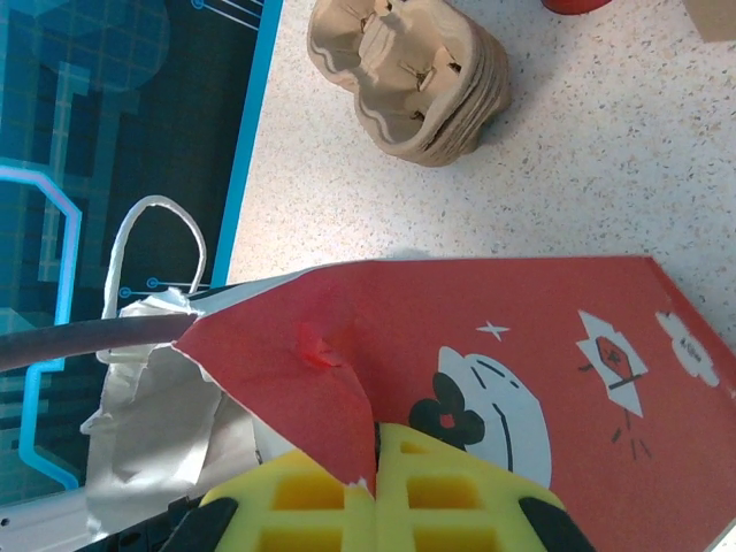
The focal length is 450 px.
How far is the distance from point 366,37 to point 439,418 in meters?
0.346

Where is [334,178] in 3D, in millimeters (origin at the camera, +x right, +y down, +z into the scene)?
(-42, -120, 529)

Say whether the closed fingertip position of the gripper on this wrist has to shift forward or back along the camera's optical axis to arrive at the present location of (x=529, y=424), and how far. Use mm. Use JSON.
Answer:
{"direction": "forward", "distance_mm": 33}

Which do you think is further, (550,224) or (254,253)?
(254,253)

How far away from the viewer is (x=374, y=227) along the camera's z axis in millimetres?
474

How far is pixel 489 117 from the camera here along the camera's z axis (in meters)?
0.375

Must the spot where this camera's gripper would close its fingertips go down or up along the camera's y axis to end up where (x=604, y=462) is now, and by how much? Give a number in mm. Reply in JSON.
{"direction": "down", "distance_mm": 20}

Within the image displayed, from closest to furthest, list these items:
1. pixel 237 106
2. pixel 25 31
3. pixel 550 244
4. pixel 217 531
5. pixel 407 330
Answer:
pixel 217 531
pixel 407 330
pixel 550 244
pixel 25 31
pixel 237 106

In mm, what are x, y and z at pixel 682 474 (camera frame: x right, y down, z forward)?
(105, 65, 149)

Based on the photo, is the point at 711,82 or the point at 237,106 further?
the point at 237,106

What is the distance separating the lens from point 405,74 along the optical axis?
368 millimetres

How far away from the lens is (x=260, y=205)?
0.655m

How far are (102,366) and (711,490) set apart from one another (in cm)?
79.5

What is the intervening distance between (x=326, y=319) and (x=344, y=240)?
406mm

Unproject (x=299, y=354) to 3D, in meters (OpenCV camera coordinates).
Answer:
(-0.014, 0.015, 0.092)

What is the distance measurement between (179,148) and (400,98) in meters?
0.450

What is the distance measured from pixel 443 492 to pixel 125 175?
719 mm

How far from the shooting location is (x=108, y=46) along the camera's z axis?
59.6 centimetres

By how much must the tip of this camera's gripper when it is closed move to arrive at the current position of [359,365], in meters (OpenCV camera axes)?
(-0.004, -0.015, 0.012)

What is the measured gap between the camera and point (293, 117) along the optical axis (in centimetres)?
60.3

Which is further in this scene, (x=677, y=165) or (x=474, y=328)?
(x=677, y=165)

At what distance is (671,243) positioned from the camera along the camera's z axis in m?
0.275

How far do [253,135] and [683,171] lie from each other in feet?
1.933

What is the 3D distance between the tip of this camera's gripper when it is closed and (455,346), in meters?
0.046

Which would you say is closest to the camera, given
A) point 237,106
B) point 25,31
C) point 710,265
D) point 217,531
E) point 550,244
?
point 217,531

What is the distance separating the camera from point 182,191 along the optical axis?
2.347 ft

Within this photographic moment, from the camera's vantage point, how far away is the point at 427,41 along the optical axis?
13.93 inches
